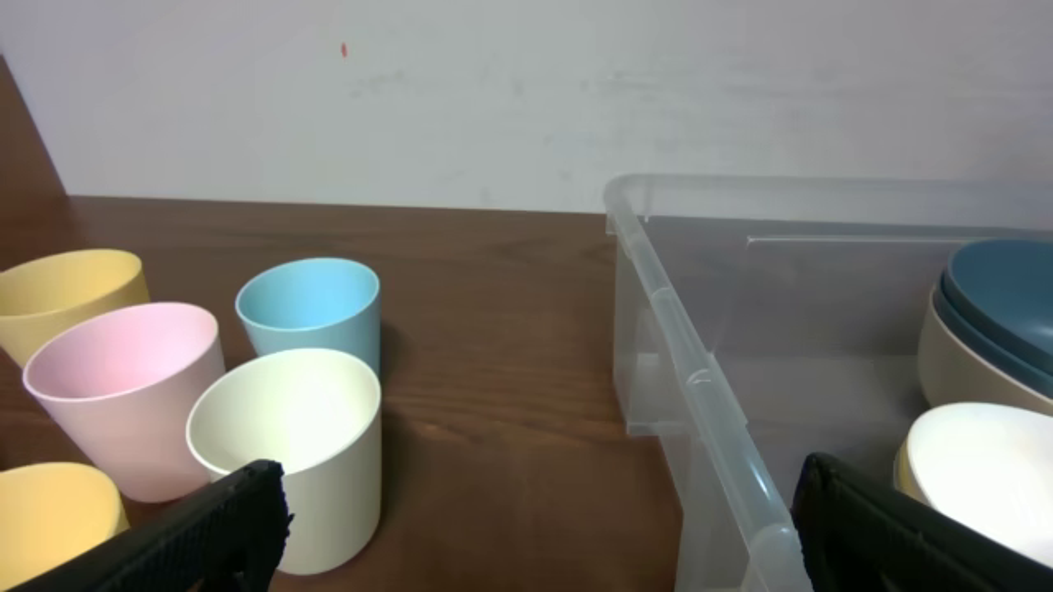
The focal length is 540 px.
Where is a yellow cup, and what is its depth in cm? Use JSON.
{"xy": [78, 285], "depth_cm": 32.7}
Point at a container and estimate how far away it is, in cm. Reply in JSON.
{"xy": [780, 270], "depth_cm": 35.5}
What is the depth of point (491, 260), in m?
0.52
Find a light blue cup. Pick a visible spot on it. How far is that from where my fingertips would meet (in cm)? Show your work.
Where the fingertips would meet: pixel (524, 486), depth: about 9.5 cm
Light blue cup: pixel (308, 303), depth: about 33.8 cm
Ahead = object depth - fingertip depth = 33.8 - 9.5 = 24.3 cm
Right of the fingertips: about -14.0 cm
Down from the fingertips: about -3.0 cm
Total distance = sqrt(ahead^2 + right^2 + down^2) = sqrt(24.3^2 + (-14.0)^2 + (-3.0)^2) = 28.2 cm
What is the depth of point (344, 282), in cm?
33.3
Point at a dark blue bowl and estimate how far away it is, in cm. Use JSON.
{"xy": [984, 347], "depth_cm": 27.3}
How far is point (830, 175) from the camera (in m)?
0.58
